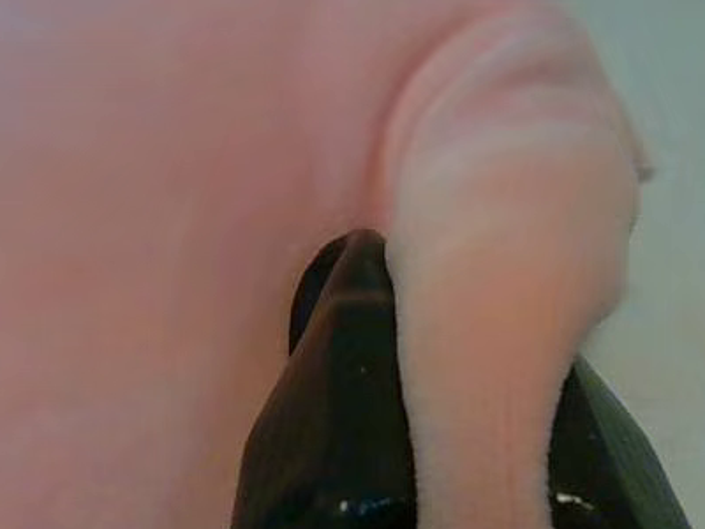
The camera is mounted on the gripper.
Input: Which is farther from the spot the photo was taken from, the surface at (x=362, y=156) or the surface at (x=536, y=335)?
Output: The surface at (x=362, y=156)
Input: What is the distance between the camera and the surface at (x=430, y=260)? Answer in mm.
Output: 71 millimetres
Input: Find the real distance, not the image one, between the surface at (x=543, y=371) and the surface at (x=362, y=156). Answer in mm.
Output: 60 millimetres
